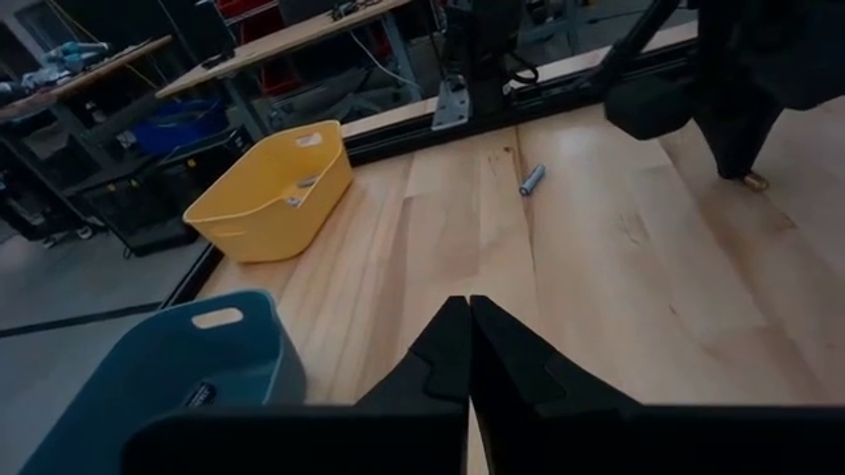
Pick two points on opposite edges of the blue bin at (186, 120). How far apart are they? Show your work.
True size ≈ 63.4 cm
Opposite edges: (138, 140), (223, 104)
Size in pixels = √((223 - 138)² + (140 - 104)²) = 92 px
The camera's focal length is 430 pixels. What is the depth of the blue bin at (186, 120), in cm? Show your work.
Depth = focal length × true size / size in pixels = 430 × 63.4 / 92 = 296.3 cm
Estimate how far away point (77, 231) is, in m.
3.29
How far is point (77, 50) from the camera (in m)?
3.45
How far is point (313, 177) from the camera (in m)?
0.62
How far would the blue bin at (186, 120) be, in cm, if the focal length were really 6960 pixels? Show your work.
Depth = focal length × true size / size in pixels = 6960 × 63.4 / 92 = 4796.3 cm
